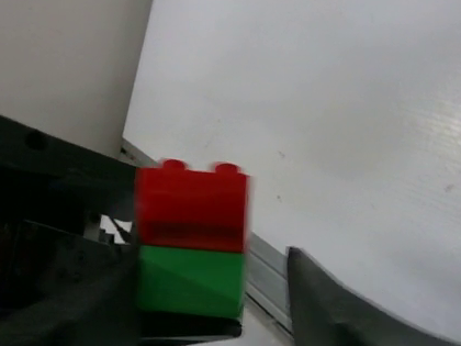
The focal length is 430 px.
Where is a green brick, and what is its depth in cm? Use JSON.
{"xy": [181, 281], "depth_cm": 13.5}
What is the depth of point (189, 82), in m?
0.566
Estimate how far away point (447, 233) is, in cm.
27.7
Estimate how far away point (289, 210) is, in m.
0.397
